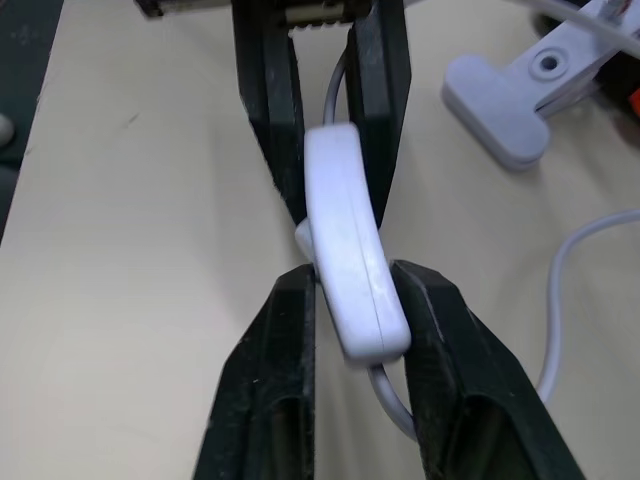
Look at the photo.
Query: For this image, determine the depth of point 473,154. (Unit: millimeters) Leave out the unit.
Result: 213
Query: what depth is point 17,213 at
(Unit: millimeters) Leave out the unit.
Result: 181
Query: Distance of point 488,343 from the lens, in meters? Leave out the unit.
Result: 0.066
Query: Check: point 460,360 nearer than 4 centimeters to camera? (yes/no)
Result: No.
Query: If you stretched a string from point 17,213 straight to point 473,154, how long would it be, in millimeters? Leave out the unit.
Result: 229
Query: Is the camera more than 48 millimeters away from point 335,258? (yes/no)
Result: Yes.
